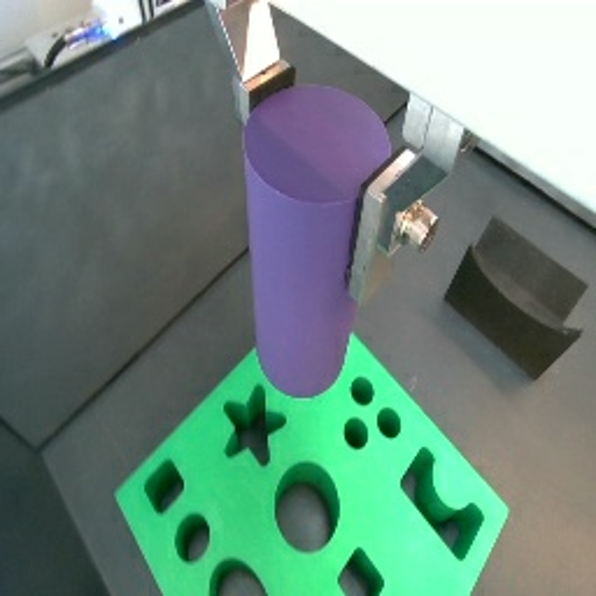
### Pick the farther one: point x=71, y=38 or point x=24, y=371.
Point x=71, y=38 is further.

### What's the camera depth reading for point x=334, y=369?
18.8cm.

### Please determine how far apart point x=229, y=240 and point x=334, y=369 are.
They're about 29.1cm apart.

